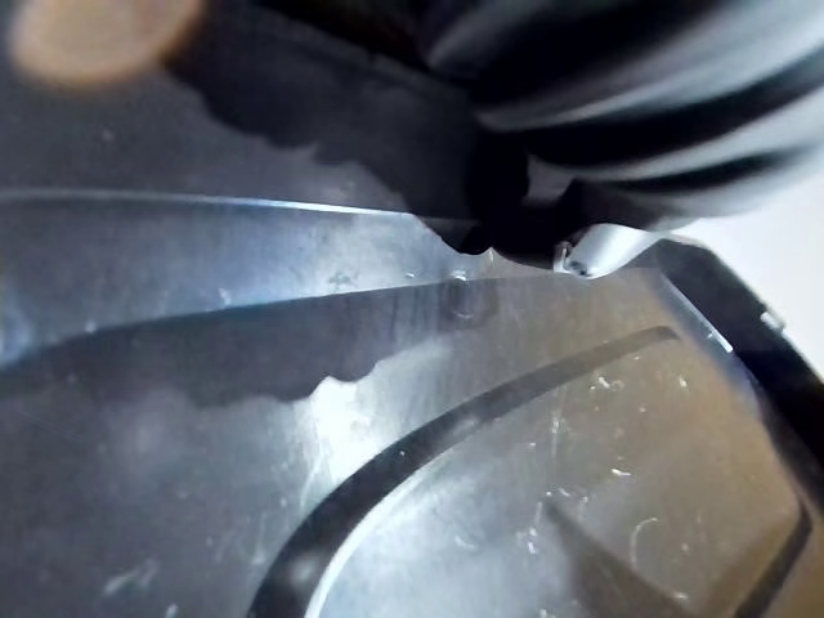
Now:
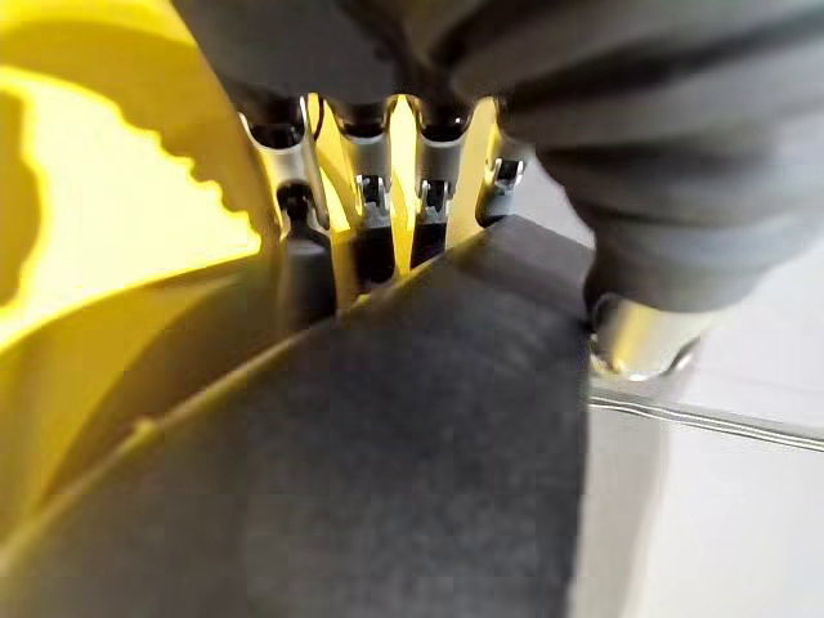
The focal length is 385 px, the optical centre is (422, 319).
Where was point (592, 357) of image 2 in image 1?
on the gripper
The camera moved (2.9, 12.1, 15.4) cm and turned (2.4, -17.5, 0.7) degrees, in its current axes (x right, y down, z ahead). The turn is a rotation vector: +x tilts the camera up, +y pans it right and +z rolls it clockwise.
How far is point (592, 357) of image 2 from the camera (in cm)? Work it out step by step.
Same point in image 1: it moves with the camera, so can't triangulate
Estimated depth ≈ 9.0 cm
